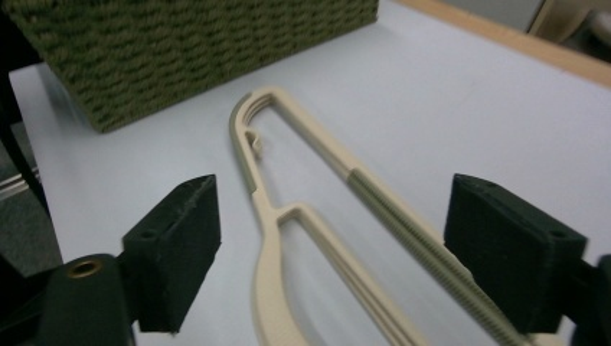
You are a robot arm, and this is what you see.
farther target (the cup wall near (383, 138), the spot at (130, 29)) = not in frame
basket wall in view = yes
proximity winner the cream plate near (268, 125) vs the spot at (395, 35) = not visible
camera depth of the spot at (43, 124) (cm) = 31.6
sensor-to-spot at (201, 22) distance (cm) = 29.2
